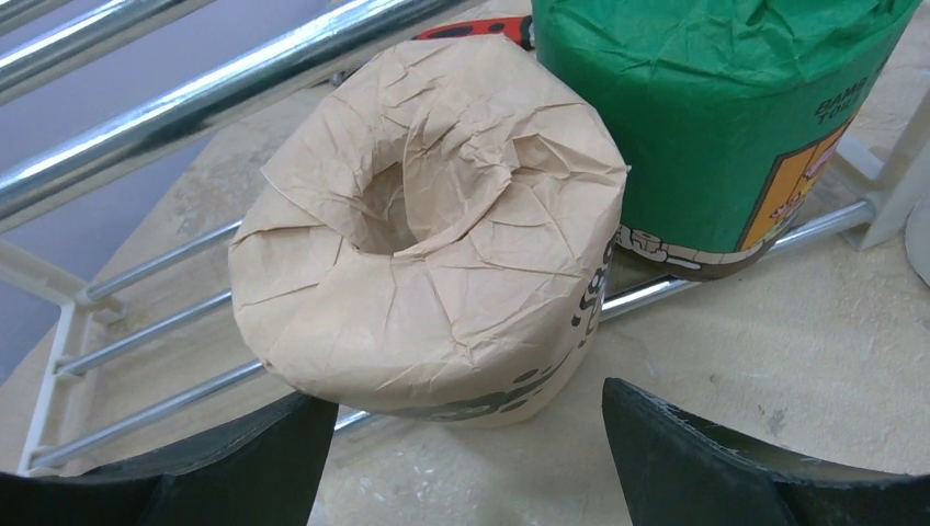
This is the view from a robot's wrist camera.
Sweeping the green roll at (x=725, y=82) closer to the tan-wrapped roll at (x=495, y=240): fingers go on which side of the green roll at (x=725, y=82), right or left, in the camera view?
right
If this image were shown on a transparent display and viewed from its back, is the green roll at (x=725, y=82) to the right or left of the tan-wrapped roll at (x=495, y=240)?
left
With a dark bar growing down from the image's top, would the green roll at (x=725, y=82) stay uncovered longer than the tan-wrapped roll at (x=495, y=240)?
no
